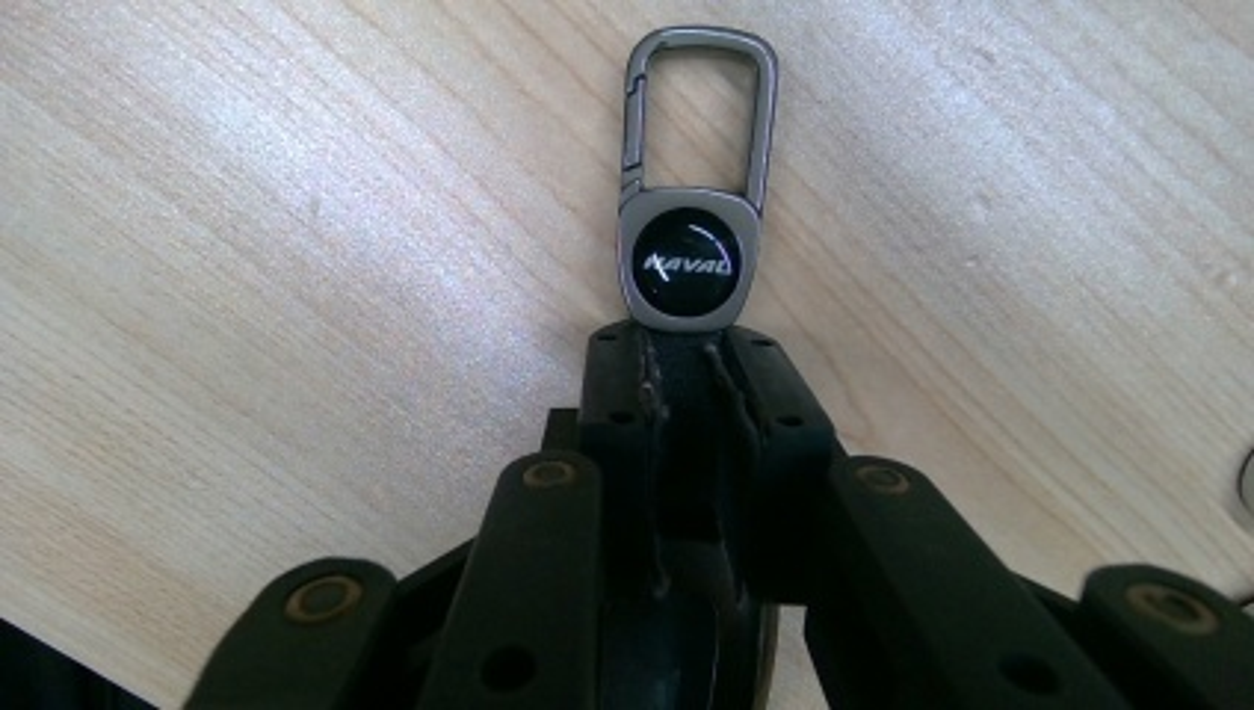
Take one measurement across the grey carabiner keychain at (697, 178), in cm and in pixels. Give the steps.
Physical span: about 2.1 cm
Edges: (621, 174), (763, 183)
Span in the image = sqrt((763 - 621)^2 + (183 - 174)^2) = 142 px
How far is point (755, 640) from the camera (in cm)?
8.4
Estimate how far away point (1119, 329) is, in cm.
10.3
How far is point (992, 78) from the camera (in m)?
0.093
